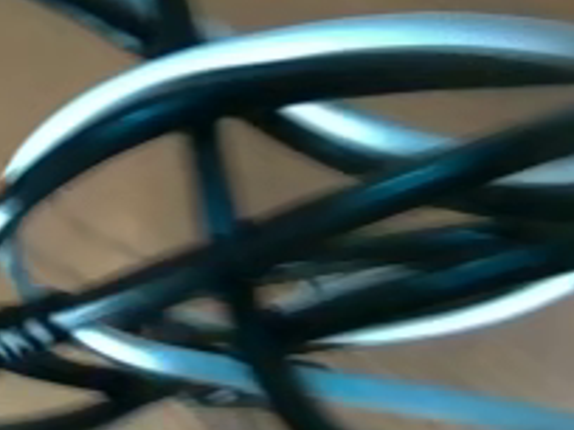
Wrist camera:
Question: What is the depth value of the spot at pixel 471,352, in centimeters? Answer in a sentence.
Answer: The spot at pixel 471,352 is at a depth of 37.4 centimeters.

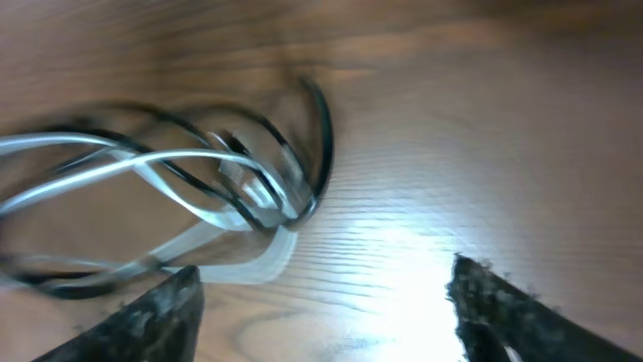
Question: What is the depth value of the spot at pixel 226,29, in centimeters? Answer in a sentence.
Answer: The spot at pixel 226,29 is at a depth of 24.4 centimeters.

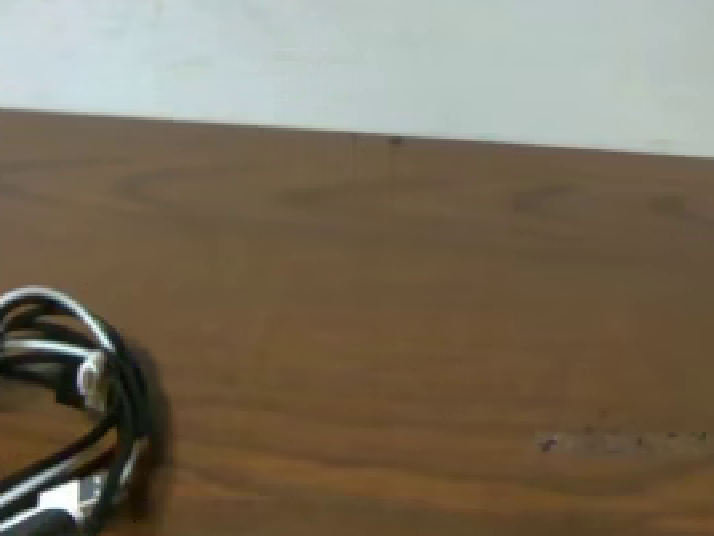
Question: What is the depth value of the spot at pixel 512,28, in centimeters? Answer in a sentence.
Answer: The spot at pixel 512,28 is at a depth of 56.8 centimeters.

